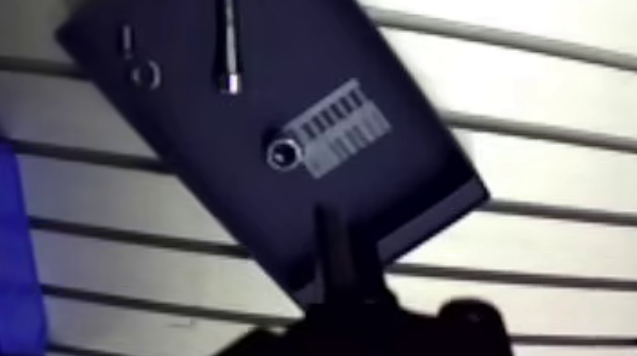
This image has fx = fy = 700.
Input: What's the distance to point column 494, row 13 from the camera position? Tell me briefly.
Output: The depth of point column 494, row 13 is 13.8 in.
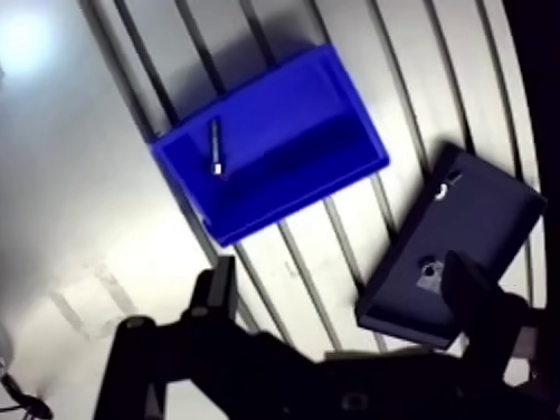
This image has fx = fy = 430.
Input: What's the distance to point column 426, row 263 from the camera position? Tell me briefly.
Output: The depth of point column 426, row 263 is 16.7 in.
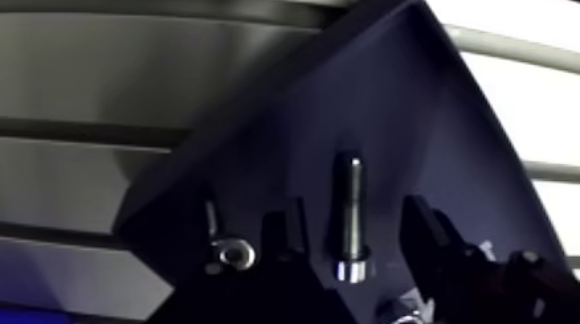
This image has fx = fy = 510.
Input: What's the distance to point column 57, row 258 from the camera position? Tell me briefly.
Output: The depth of point column 57, row 258 is 8.1 in.
